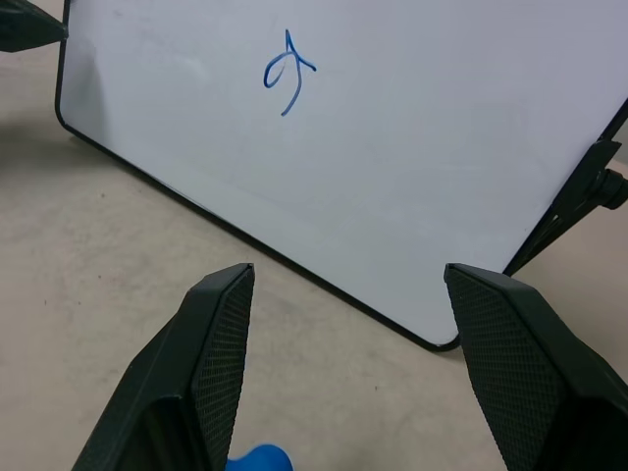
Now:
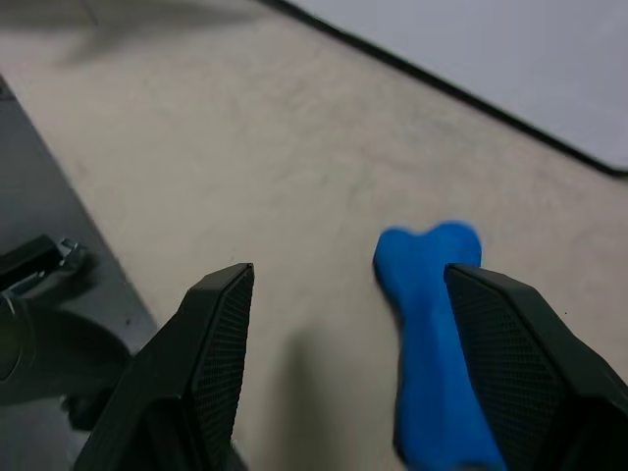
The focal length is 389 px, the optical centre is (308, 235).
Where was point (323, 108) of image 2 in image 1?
[166, 287]
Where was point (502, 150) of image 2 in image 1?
[338, 328]
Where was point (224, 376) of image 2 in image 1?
on the gripper
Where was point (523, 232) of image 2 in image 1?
[353, 422]
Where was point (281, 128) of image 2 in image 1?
[116, 312]
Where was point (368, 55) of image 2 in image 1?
[219, 227]
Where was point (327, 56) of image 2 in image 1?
[178, 227]
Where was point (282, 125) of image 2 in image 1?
[118, 309]
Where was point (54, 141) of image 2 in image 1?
out of view
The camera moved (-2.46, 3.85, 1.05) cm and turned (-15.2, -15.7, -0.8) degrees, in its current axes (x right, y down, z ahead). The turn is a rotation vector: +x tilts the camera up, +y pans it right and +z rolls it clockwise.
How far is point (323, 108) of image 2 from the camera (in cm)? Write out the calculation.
In image 1: (166, 287)
Lens distortion: small
Corrected for the turn = (166, 287) rotated by (15.2, 15.7, 0.8) degrees = (279, 181)
Shift in y = 181 - 108 = 73 px
Pixels from centre = 181 - 235 = -54 px
Depth = (focal length * move down - pixels from centre * move ahead) / shift = (389 * 3.85 - (-54) * 1.05) / 73 = (1497.65 - (-56.7)) / 73 = 1554.35 / 73 = 21.3 cm
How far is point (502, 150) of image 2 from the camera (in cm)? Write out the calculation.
In image 1: (338, 328)
Lens distortion: small
Corrected for the turn = (338, 328) rotated by (15.2, 15.7, 0.8) degrees = (448, 226)
Shift in y = 226 - 150 = 76 px
Pixels from centre = 226 - 235 = -9 px
Depth = (focal length * move down - pixels from centre * move ahead) / shift = (389 * 3.85 - (-9) * 1.05) / 76 = (1497.65 - (-9.45)) / 76 = 1507.1 / 76 = 19.8 cm
